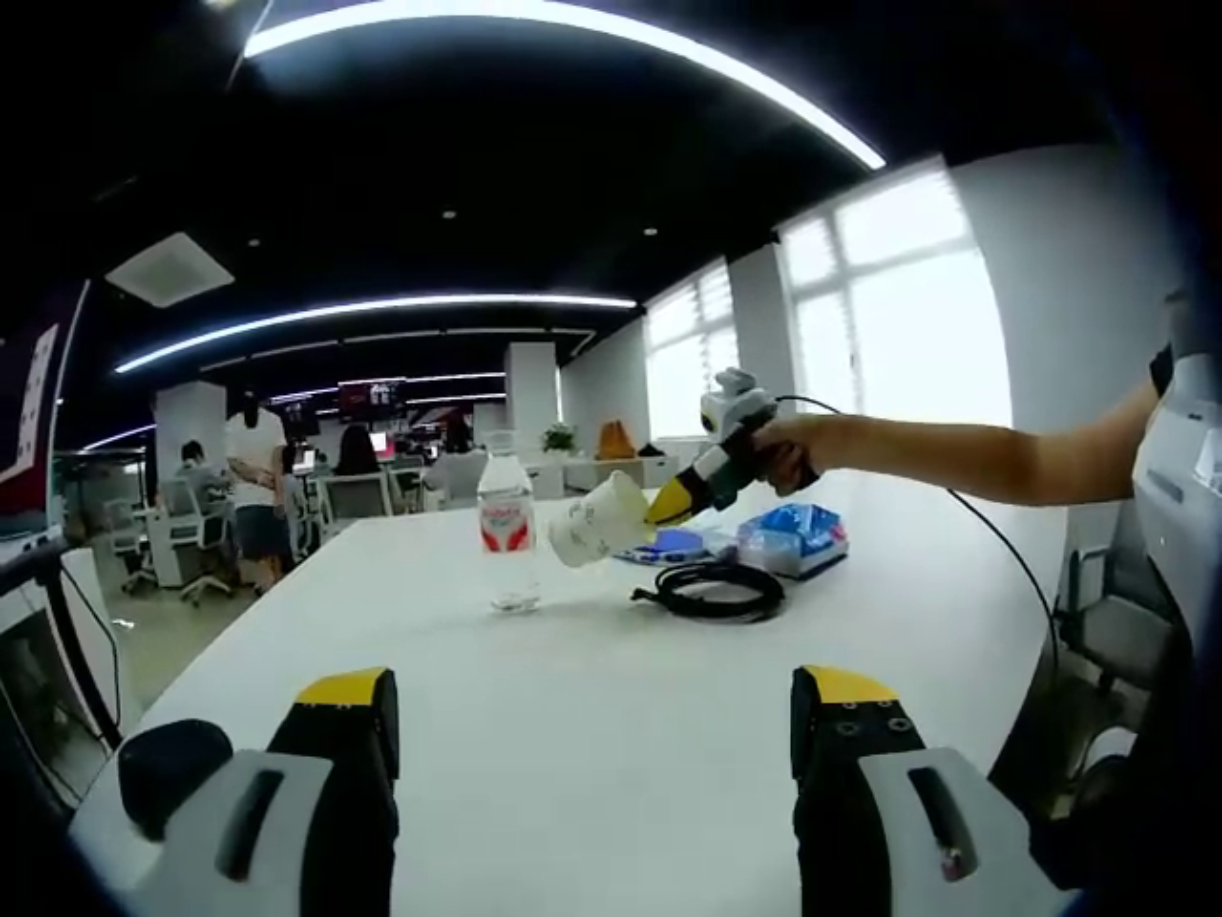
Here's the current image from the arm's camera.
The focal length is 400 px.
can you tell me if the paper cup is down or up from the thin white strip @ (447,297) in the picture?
down
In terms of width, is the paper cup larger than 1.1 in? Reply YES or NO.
YES
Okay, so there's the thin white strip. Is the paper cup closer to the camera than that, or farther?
closer
